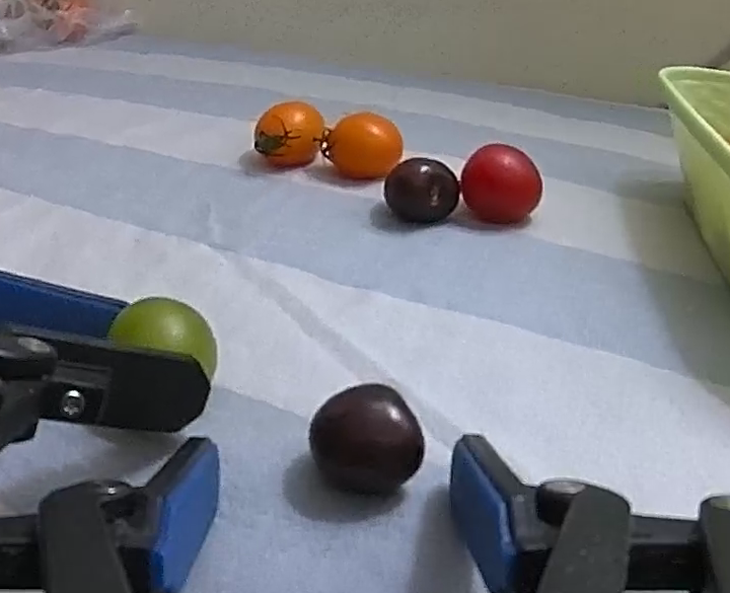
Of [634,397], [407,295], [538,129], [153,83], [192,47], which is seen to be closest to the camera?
[634,397]

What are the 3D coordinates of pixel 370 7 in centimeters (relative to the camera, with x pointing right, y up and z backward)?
(0.5, 20.5, -51.1)

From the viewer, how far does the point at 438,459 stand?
0.173 metres

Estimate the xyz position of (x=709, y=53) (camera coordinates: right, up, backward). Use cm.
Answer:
(22.3, 15.5, -43.4)

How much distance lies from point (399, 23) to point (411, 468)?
42.0cm

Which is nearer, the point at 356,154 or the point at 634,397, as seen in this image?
the point at 634,397

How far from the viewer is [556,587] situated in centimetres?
7.3

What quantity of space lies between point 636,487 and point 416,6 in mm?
415

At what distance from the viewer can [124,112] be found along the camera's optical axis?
1.279 feet

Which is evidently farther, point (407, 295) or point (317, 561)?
point (407, 295)

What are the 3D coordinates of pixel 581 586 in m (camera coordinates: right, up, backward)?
(0.023, -0.030, -0.073)

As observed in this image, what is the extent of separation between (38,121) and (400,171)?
227mm

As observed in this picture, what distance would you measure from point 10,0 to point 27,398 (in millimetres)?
535

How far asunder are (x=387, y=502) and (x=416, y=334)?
0.065 meters

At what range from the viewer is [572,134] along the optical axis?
0.385 meters

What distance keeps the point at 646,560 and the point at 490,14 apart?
45.3cm

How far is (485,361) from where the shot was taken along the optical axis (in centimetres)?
20.5

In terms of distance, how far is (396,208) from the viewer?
0.272 metres

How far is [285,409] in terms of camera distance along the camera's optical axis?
187 millimetres

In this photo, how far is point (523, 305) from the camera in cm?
23.0

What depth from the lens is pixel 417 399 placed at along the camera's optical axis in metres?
0.191

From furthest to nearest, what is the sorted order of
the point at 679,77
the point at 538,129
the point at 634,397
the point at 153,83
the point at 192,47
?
the point at 192,47, the point at 153,83, the point at 538,129, the point at 679,77, the point at 634,397

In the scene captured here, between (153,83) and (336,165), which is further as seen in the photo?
(153,83)
